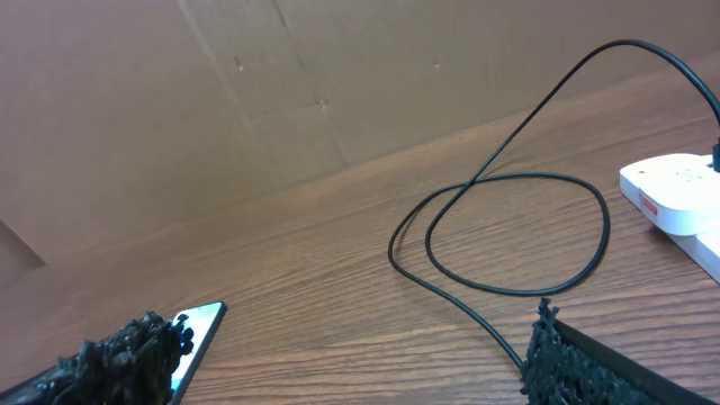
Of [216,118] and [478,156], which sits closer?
[478,156]

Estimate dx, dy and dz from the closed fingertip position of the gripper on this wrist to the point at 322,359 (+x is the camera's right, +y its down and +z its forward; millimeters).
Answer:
(-30, 105, 227)

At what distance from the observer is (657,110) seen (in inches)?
16.90

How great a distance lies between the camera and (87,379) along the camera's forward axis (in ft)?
0.208

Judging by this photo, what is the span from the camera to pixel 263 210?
64.4cm

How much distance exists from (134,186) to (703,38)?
97.2 centimetres

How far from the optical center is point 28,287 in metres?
0.807

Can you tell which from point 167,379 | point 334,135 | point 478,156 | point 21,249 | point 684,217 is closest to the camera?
point 167,379

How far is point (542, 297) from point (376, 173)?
34.7 cm

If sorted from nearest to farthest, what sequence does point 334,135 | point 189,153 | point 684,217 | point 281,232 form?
1. point 684,217
2. point 281,232
3. point 334,135
4. point 189,153

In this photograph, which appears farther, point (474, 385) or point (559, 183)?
point (559, 183)

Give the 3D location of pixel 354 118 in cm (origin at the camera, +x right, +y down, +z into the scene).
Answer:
(-0.3, -13.8, 61.2)

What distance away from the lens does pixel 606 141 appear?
1.379ft

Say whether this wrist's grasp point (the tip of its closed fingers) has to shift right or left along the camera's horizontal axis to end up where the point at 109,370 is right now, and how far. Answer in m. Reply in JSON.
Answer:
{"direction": "left", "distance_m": 0.047}

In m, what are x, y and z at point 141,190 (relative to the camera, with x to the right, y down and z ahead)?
(-0.440, -0.021, 0.740)

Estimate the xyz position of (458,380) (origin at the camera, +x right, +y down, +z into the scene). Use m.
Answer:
(0.072, 0.128, 0.258)

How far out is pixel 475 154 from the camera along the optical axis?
515 mm

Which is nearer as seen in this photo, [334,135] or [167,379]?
[167,379]

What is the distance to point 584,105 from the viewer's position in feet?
1.664

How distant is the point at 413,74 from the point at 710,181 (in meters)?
0.401

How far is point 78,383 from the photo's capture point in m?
0.062

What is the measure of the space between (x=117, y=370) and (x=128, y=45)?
68.2 centimetres

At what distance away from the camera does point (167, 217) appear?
0.765m

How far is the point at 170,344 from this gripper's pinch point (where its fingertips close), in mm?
47

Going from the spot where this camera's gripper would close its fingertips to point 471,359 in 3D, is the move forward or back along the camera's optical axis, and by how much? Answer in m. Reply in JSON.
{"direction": "forward", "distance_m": 0.173}

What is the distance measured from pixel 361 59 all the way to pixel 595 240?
408mm

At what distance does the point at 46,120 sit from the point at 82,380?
843mm
